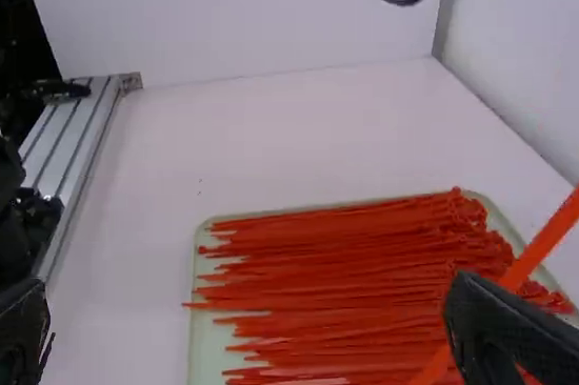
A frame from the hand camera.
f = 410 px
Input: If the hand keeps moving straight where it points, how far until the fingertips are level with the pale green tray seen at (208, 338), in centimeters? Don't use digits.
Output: twenty-one centimetres
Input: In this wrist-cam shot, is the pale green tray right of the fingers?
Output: no
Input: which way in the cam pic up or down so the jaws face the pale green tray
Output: down
